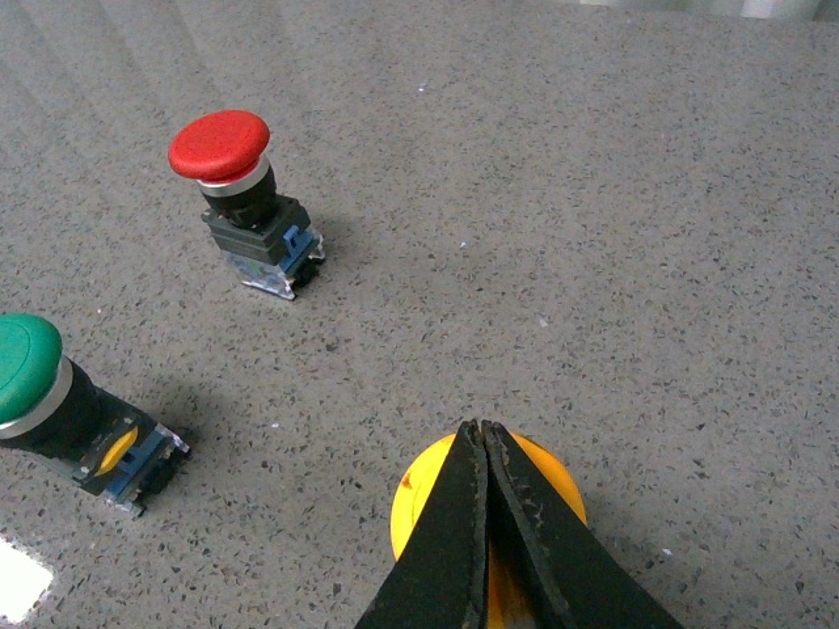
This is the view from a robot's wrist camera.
Q: Estimate the red button near (216, 150)'s real width, not how big it looks in the image.
A: around 36 mm
Q: Which has the larger distance to the camera, the red button near (216, 150) or the green button near (30, 340)?
A: the red button
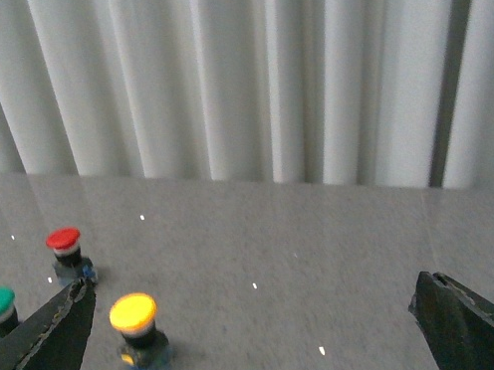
Q: Estimate the yellow cap near (132, 312)'s real width, not how big it looks in the image.
A: around 34 mm
Q: Which has the larger distance to the camera, the yellow cap near (132, 312) or the red button near (62, 239)?
A: the red button
